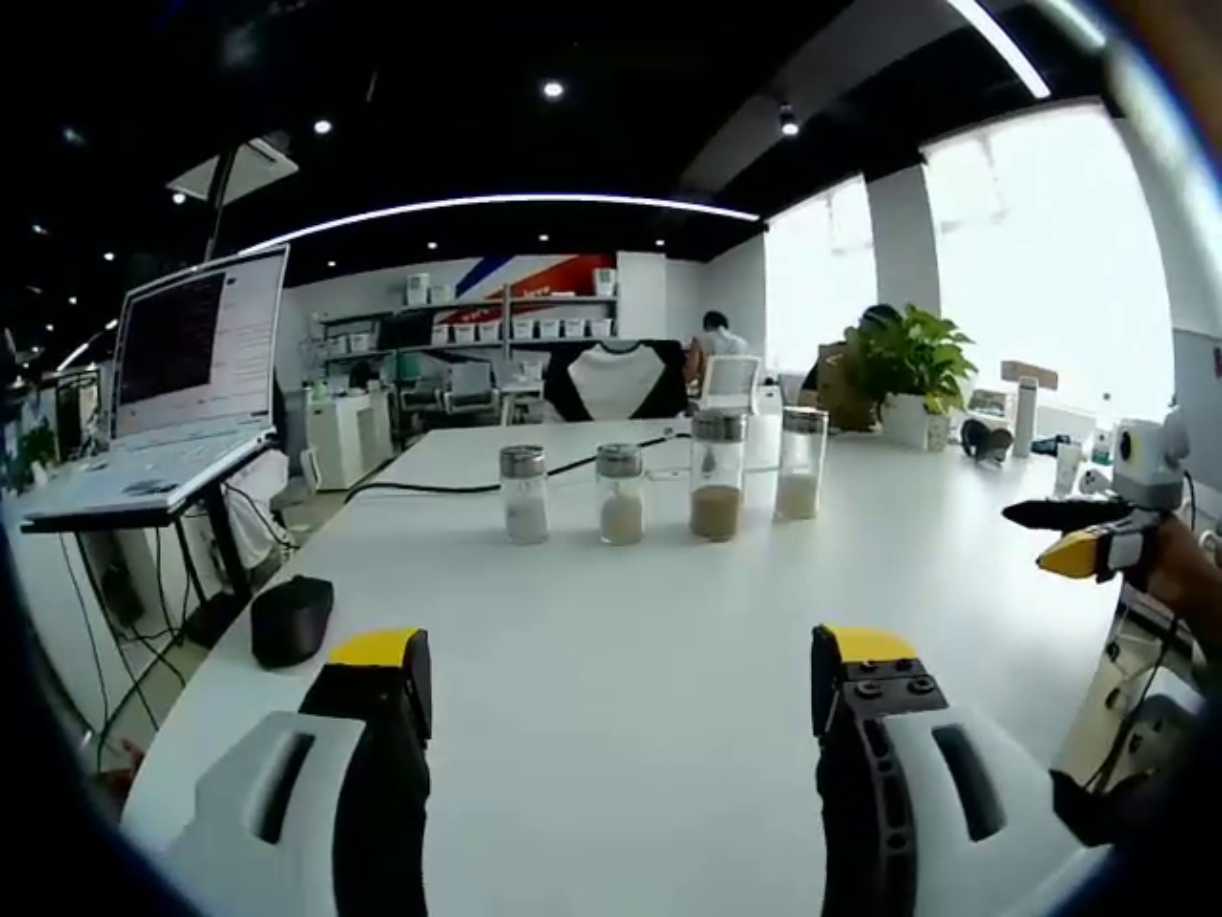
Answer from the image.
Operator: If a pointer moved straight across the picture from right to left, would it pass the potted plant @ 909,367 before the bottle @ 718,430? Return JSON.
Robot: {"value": "yes"}
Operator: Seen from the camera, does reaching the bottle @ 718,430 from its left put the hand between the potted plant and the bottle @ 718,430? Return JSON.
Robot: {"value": "no"}
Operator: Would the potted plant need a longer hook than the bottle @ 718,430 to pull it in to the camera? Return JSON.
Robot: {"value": "yes"}
